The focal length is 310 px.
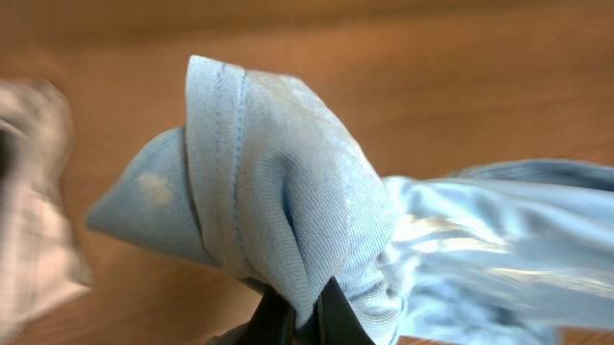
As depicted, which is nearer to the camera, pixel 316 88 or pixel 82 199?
pixel 82 199

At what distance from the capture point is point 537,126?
1.703 ft

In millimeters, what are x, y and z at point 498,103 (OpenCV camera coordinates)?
(311, -114, 508)

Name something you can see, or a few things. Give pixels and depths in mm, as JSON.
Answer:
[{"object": "ribbed blue cloth", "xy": [279, 193], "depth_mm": 64}]

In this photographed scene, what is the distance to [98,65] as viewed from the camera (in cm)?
38.0

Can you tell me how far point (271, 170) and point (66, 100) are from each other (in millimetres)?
420

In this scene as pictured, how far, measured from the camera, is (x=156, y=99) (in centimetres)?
38.9

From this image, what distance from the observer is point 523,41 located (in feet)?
1.783

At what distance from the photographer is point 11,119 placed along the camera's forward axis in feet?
1.004

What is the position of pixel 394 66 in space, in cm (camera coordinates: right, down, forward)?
(13.1, -16.3, 47.5)

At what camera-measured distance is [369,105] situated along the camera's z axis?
1.490 ft

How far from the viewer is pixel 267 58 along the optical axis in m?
0.431

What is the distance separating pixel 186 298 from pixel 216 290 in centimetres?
3.4

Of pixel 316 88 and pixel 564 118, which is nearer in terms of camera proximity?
pixel 316 88

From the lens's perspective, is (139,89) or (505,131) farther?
(505,131)

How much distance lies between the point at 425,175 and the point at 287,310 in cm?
42.7

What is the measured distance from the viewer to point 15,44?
1.188 ft

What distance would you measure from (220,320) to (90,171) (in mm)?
230
